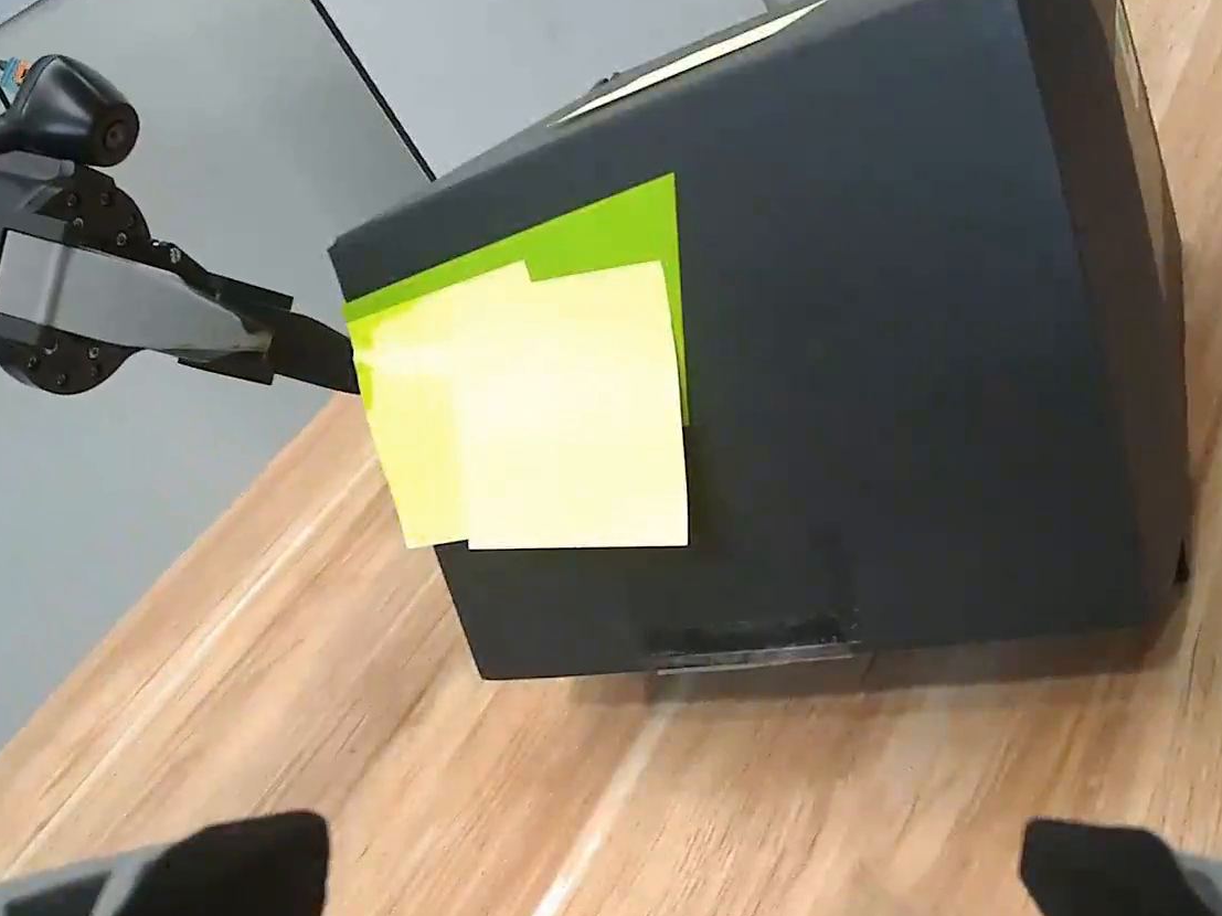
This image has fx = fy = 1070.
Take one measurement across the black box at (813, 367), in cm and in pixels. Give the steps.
Real size: about 16.0 cm
Endpoints: (706, 64), (912, 645)
Size in the image = sqrt((912 - 706)^2 + (645 - 64)^2) = 616 px
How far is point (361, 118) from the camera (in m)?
2.180
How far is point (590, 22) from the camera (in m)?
2.283
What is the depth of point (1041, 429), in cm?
25.5
